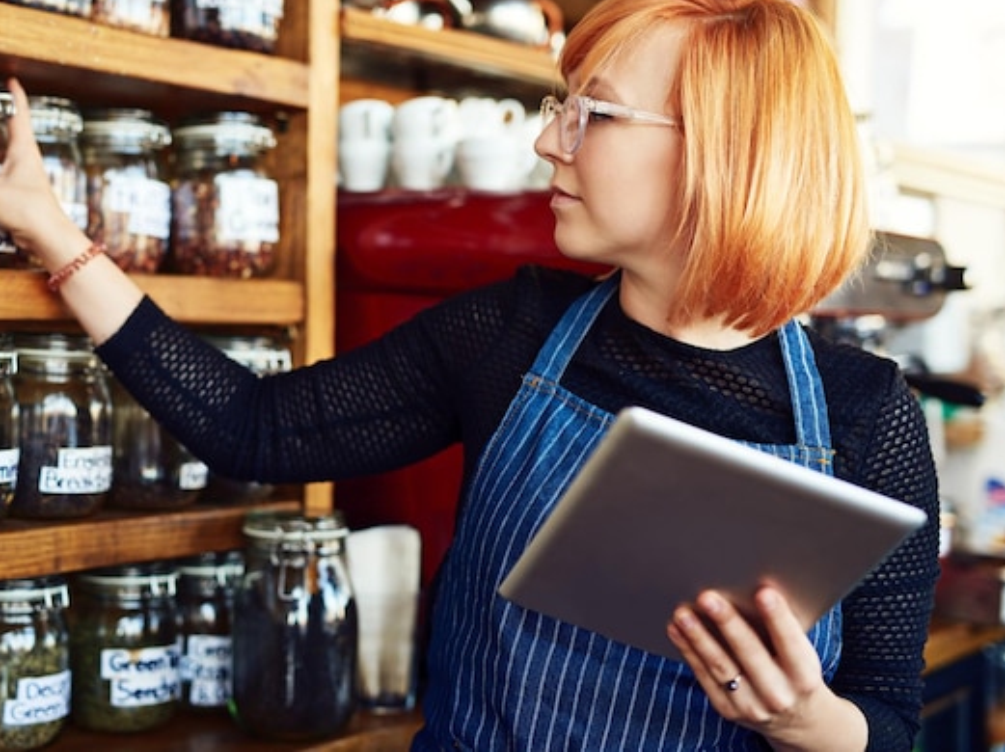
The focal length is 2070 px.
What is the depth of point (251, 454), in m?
1.72
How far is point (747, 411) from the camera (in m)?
1.60
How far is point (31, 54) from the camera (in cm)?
166.7
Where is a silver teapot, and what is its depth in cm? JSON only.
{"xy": [514, 12], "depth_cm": 224.8}
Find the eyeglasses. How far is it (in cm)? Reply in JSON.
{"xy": [589, 108], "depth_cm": 157.7}
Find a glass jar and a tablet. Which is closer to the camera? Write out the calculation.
Glass jar: pixel (294, 627), depth ≈ 179.1 cm
Tablet: pixel (697, 535), depth ≈ 135.1 cm
Comparison: 135.1 < 179.1
Closer to the camera: tablet
